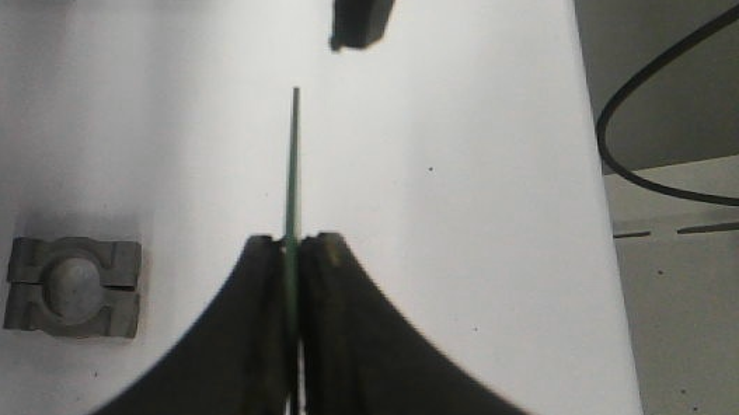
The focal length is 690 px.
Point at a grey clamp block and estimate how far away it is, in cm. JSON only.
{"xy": [73, 285], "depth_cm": 29.1}
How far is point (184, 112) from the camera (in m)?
0.321
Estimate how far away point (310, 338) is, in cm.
9.4
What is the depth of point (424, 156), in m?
0.321
